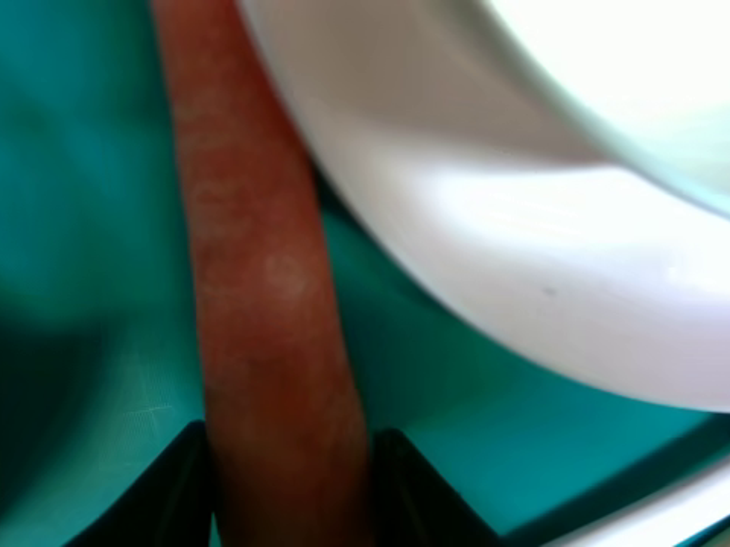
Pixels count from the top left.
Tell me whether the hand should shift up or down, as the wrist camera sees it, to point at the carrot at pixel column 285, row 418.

up

